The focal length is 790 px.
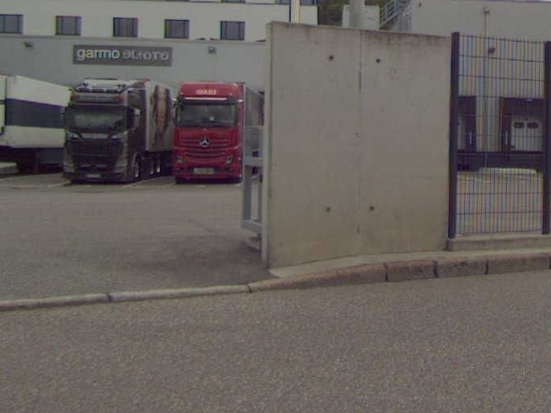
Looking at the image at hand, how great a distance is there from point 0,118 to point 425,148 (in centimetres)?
2908

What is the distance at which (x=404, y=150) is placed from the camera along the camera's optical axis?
7848 millimetres

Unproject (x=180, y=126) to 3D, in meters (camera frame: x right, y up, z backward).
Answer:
(-3.50, 2.96, -30.79)

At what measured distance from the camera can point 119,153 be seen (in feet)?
101

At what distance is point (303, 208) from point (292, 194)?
0.60 feet

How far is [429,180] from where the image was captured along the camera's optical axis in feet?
26.2

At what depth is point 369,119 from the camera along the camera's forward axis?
303 inches

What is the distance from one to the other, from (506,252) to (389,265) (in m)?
1.32

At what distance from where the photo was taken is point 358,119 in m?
7.66

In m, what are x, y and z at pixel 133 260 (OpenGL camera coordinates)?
(-1.27, -0.46, -7.67)

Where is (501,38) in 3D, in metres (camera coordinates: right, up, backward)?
(13.78, 9.81, -46.22)

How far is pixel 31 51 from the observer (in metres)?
47.7

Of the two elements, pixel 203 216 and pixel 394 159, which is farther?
pixel 203 216

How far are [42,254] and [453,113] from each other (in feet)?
13.8

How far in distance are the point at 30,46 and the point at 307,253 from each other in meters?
43.6

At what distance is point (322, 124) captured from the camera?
24.8 ft

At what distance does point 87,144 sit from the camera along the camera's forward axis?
3072 centimetres

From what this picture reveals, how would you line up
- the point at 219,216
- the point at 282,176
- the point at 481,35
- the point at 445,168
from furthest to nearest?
the point at 481,35
the point at 219,216
the point at 445,168
the point at 282,176

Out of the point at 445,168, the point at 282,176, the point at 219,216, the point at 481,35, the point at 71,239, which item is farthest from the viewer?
the point at 481,35

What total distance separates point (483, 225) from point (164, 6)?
2792 inches

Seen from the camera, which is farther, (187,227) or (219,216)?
(219,216)

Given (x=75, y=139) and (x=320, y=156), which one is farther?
(x=75, y=139)

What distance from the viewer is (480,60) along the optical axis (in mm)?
46408
